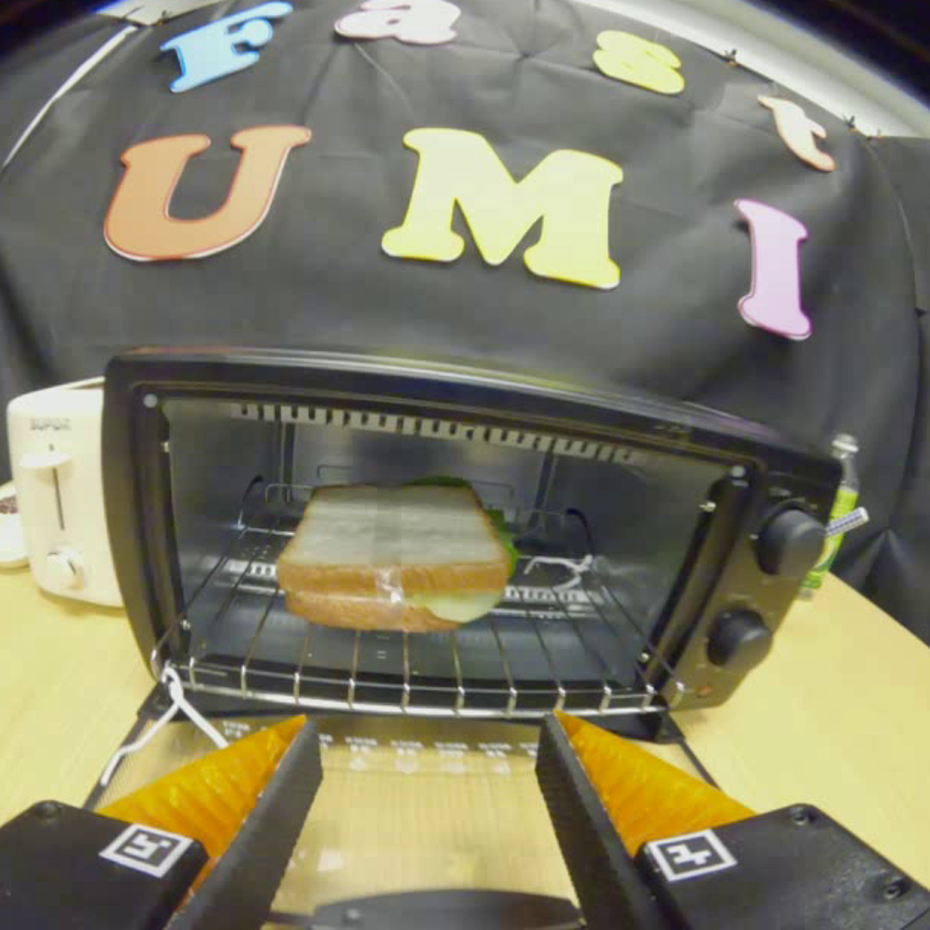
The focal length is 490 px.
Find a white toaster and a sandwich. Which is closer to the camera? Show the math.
White toaster: at (61, 497), depth ≈ 22.7 cm
Sandwich: at (391, 558), depth ≈ 19.8 cm
Compare the depths: 19.8 < 22.7
Closer: sandwich
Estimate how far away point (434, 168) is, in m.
0.497
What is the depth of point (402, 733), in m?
0.229
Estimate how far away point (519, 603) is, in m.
0.300
